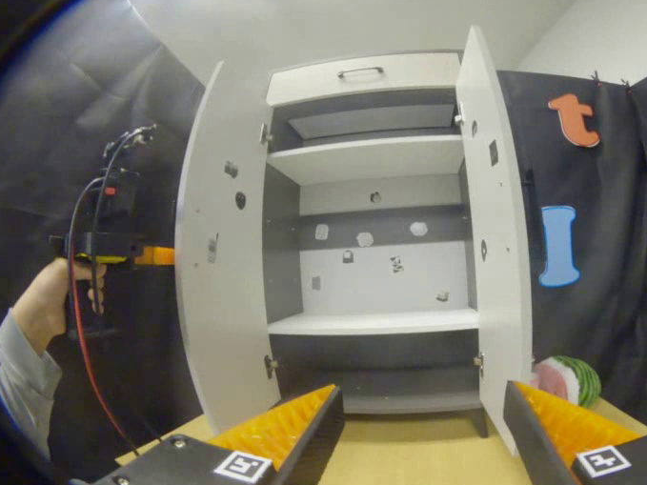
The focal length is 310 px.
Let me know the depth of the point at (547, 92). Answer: 0.812 meters
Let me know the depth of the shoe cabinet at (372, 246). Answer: 0.896 meters
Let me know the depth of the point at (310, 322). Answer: 0.706 meters
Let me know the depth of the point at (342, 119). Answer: 0.820 meters
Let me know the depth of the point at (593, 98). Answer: 0.714 meters
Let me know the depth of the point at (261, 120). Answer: 0.705 meters
